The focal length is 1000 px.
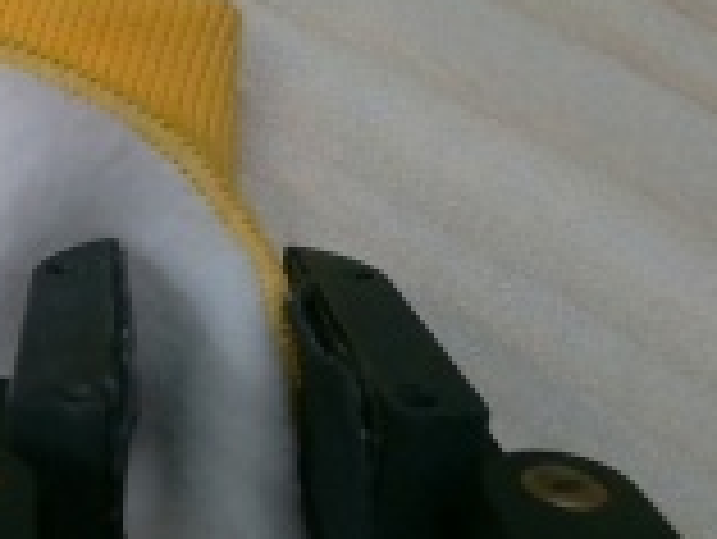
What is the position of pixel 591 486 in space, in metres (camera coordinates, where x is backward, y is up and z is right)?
(-0.073, -0.015, 0.015)

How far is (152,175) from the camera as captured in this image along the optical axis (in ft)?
0.293

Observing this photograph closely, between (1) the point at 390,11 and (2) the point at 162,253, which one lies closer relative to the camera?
(2) the point at 162,253

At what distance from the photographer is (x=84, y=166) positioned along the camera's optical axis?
89 mm

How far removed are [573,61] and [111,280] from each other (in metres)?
0.071

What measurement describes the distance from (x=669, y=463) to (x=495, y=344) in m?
0.022

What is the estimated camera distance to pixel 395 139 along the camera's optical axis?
12.6cm

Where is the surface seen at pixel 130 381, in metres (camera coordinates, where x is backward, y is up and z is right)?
(-0.081, -0.009, -0.019)

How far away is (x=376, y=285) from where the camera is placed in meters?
0.091

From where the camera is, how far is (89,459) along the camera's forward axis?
7.0 centimetres

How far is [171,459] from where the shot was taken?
86mm

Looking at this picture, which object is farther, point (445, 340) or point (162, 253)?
point (445, 340)

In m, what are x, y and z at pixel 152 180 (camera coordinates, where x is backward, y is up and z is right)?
(-0.089, 0.008, -0.019)

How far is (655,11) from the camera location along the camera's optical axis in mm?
134

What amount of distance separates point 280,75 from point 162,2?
26 mm

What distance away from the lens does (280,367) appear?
0.088 meters

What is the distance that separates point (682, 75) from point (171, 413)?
7.9 cm

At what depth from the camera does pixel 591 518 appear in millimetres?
70

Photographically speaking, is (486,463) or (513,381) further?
(513,381)

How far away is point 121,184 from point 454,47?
2.18 inches
